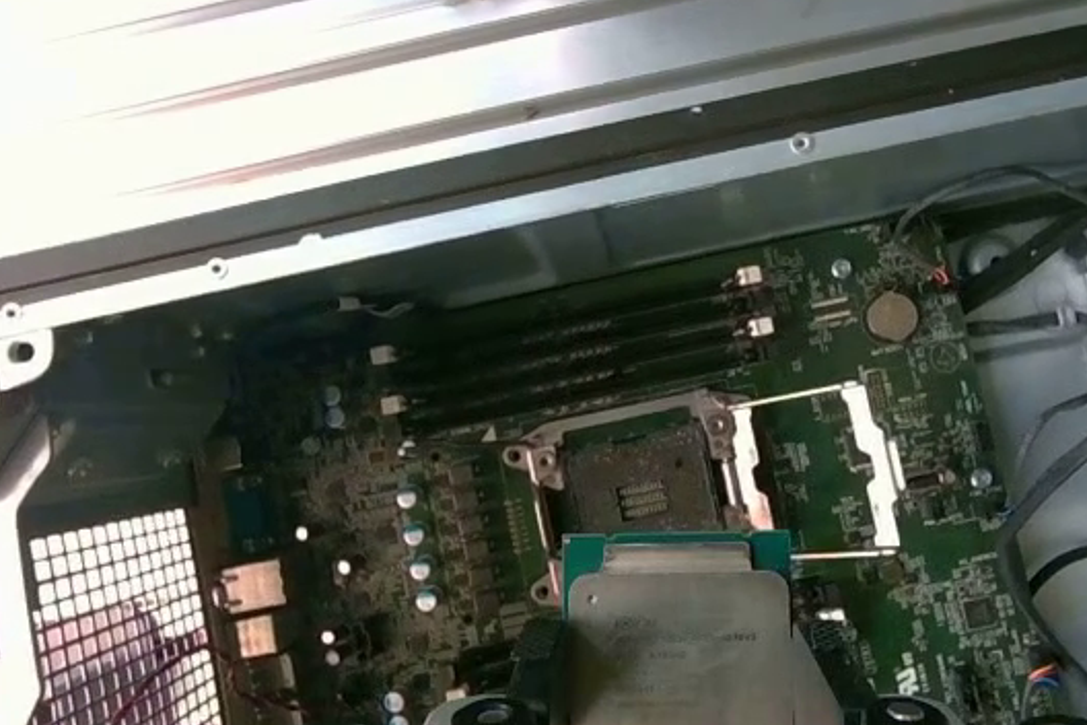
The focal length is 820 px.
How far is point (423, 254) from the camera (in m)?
0.258
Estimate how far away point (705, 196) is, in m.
0.241
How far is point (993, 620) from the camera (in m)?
0.321
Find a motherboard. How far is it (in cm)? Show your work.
Position in the image: (501, 408)
Edges: (273, 562), (999, 475)
Size in pixels = sqrt((999 - 273)**2 + (562 - 475)**2) = 731 px
Actual size ~ 28.4 cm
Distance from the camera = focal length * actual size / size in pixels = 820 * 28.4 / 731 = 31.9 cm
